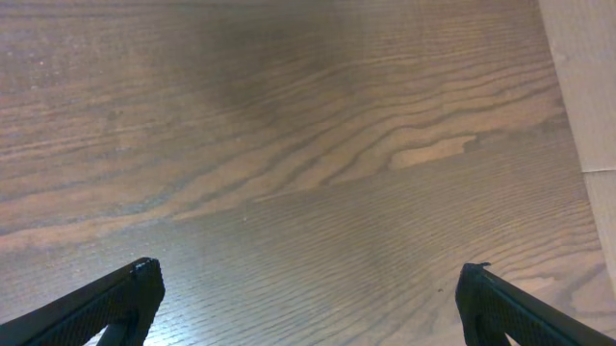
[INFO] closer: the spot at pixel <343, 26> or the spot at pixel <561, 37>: spot at pixel <343, 26>
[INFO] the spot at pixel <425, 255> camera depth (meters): 0.34
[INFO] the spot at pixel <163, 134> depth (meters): 0.28
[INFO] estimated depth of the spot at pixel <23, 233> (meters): 0.25
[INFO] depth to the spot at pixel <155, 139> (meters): 0.28
